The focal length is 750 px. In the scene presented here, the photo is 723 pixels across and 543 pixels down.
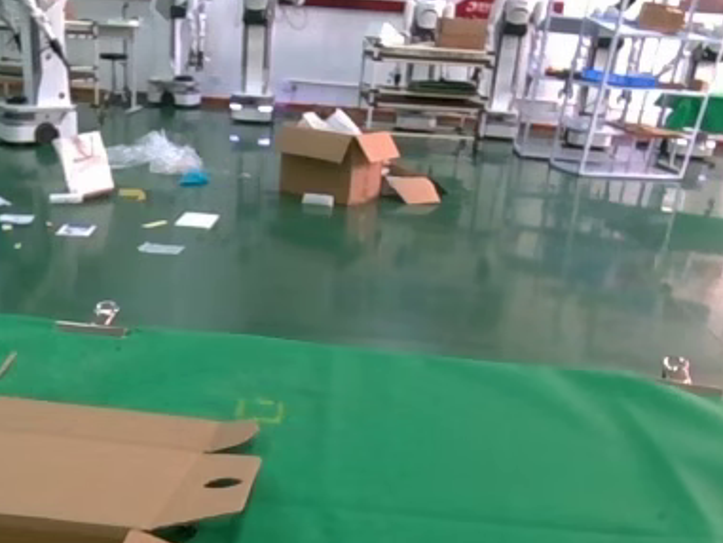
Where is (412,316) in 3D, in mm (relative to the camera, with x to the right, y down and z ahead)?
(189, 173, 2843)

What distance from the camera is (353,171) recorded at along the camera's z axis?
4.081m

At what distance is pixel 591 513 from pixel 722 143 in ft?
20.446

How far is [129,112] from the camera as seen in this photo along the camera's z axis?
5615 mm

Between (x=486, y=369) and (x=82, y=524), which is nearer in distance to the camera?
(x=82, y=524)

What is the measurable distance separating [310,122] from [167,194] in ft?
2.880

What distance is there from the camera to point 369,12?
5.715 meters

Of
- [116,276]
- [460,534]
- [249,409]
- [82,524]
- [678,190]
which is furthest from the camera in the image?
[678,190]

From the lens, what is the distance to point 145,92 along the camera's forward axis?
5.844 meters

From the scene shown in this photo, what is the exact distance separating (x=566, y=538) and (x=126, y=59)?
19.160 ft

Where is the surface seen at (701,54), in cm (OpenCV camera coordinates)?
(215.6, -137.3, 509.0)

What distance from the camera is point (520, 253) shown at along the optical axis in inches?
143.20

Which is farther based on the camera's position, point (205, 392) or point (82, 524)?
point (205, 392)

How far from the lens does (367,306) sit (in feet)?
9.531

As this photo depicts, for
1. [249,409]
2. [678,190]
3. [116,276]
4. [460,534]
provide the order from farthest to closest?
[678,190]
[116,276]
[249,409]
[460,534]

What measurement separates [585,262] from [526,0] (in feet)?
8.351

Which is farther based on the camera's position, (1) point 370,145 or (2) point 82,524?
(1) point 370,145

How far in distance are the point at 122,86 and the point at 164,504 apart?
5.825m

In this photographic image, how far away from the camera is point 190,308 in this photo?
2.708m

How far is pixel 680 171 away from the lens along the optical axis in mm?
5158

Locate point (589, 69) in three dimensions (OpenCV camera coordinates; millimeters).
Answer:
(1476, -1309, 5153)

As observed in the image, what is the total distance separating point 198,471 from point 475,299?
2.619 m

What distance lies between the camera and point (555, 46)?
5.580 metres
